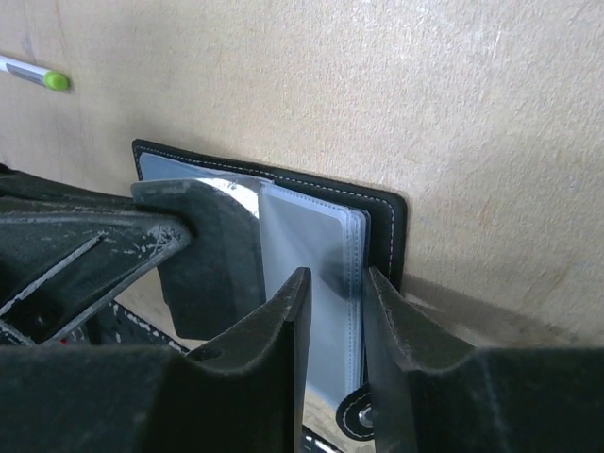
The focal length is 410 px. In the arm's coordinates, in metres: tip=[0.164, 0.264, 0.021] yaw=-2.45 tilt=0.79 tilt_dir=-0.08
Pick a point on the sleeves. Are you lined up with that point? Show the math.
Sleeves: at (353, 255)
Spot straight below the gripper: (342, 271)
Gap right in the picture ≈ 0.005 m
Gap up in the picture ≈ 0.008 m
Picture right, in the arm's axes = (cos(yaw), sin(yaw)) = (cos(-2.45), sin(-2.45)) = (-0.770, -0.638)
Picture up, in the arm's axes = (-sin(yaw), cos(yaw)) = (0.638, -0.770)
Move = gap right · picture right + gap up · picture up = 0.005 · (-0.770, -0.638) + 0.008 · (0.638, -0.770) = (0.001, -0.009) m
Goal = tip + move = (0.164, 0.264) + (0.001, -0.009) = (0.165, 0.255) m
Length of the move = √(0.001² + (-0.009)²) = 0.009 m
Lined up (within 0.02 m)? 0.009 < 0.02, so yes
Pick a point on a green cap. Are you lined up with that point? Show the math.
Green cap: at (56, 81)
Spot straight below the gripper: (342, 271)
Gap right in the picture ≈ -0.201 m
Gap up in the picture ≈ 0.065 m
Picture right, in the arm's axes = (cos(yaw), sin(yaw)) = (cos(-2.45), sin(-2.45)) = (-0.770, -0.638)
Picture up, in the arm's axes = (-sin(yaw), cos(yaw)) = (0.638, -0.770)
Move = gap right · picture right + gap up · picture up = -0.201 · (-0.770, -0.638) + 0.065 · (0.638, -0.770) = (0.196, 0.078) m
Goal = tip + move = (0.164, 0.264) + (0.196, 0.078) = (0.360, 0.342) m
Length of the move = √(0.196² + 0.078²) = 0.211 m
Lined up (within 0.02 m)? 0.211 ≥ 0.02, so no
